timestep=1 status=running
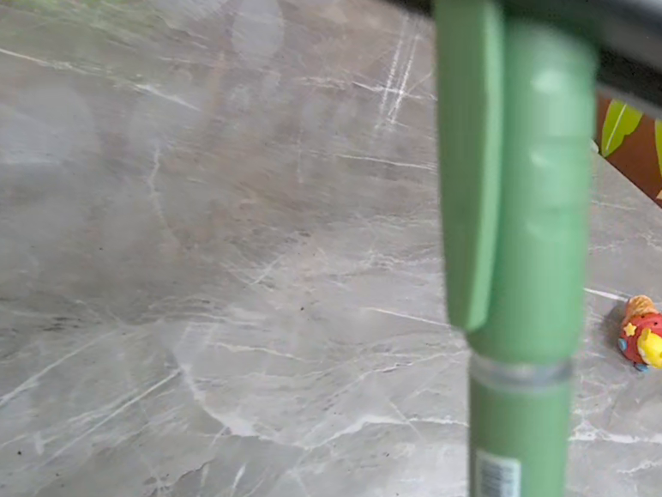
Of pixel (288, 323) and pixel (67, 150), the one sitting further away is pixel (67, 150).
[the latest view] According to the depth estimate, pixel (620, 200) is 53.2cm from the camera.
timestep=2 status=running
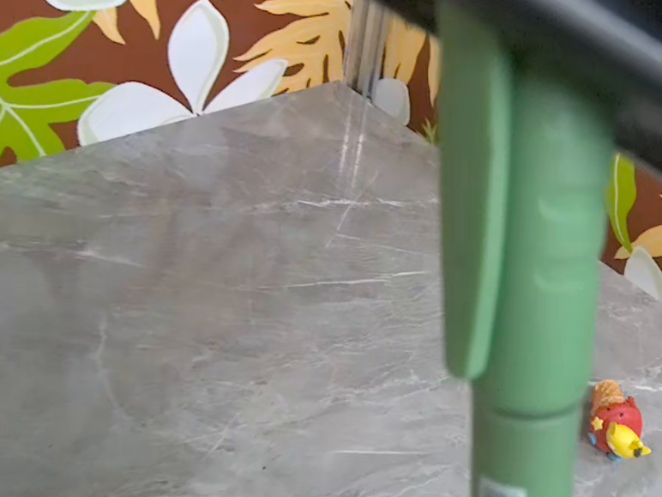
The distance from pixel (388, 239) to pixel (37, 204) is 27.0cm.
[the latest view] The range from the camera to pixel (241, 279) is 49.4cm.
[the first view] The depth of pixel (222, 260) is 39.4cm.
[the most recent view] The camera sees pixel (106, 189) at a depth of 55.4cm.
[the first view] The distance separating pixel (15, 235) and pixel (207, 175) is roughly 11.2cm.
